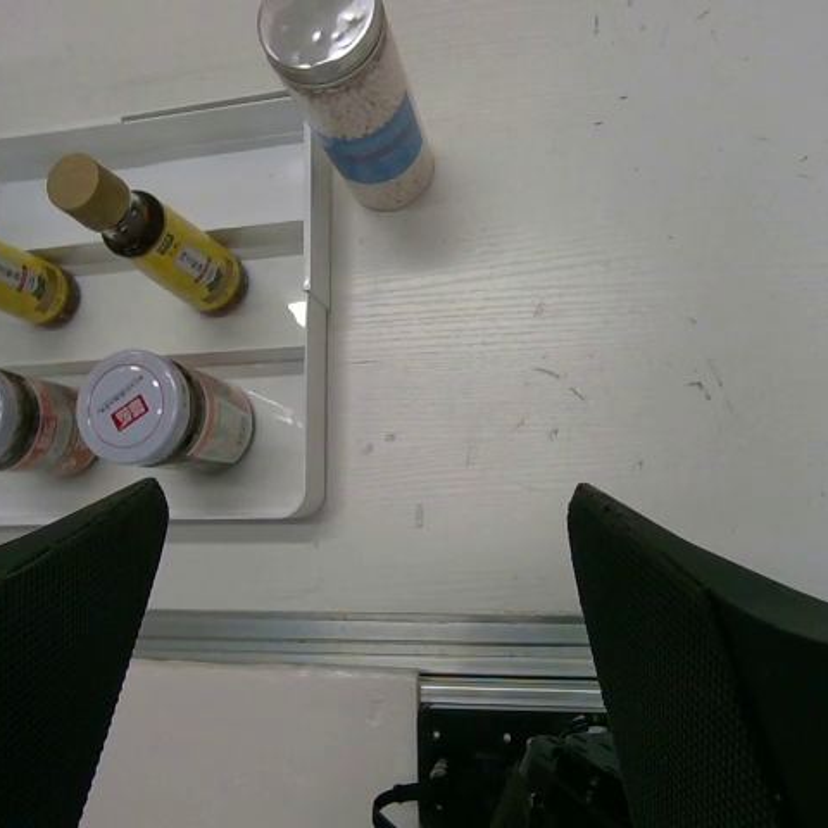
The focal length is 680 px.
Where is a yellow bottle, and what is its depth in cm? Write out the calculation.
Position in the image: (176, 254)
Opposite edges: (129, 259), (165, 207)
Span in the image = sqrt((165 - 129)^2 + (259 - 207)^2) = 63 px
Physical span: about 3.4 cm
Distance from the camera = focal length * physical span / span in the image = 680 * 3.4 / 63 = 36.7 cm
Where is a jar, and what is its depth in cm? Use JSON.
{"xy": [330, 50], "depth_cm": 29.8}
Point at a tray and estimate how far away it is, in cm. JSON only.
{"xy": [242, 168], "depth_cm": 46.2}
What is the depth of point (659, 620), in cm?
9.6
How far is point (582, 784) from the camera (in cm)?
24.9
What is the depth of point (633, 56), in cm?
41.5
